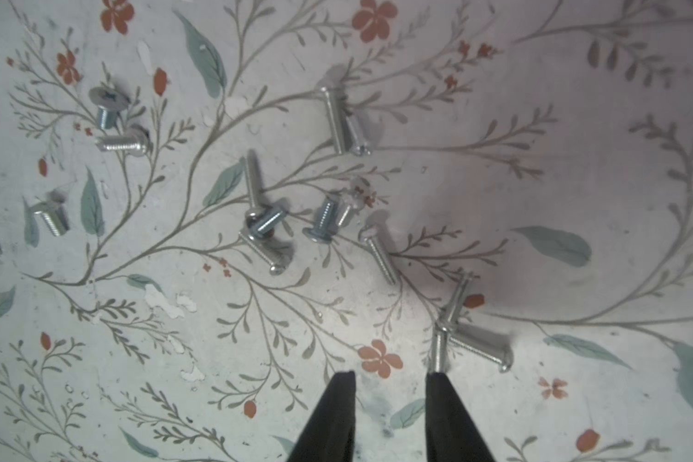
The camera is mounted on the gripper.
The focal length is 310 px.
[INFO] the screws at (338, 121) relative offset (hand frame) (inches; count right and down and forward as positive): [-1, -3, 2]
